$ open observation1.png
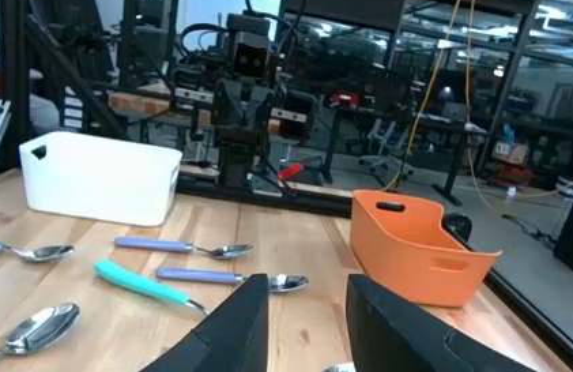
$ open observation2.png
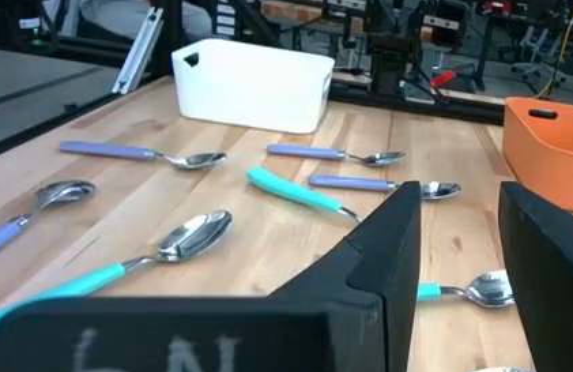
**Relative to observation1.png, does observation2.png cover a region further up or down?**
down

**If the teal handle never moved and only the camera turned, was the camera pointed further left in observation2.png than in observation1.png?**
yes

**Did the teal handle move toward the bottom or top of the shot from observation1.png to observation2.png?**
top

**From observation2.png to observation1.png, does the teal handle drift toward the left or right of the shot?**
left

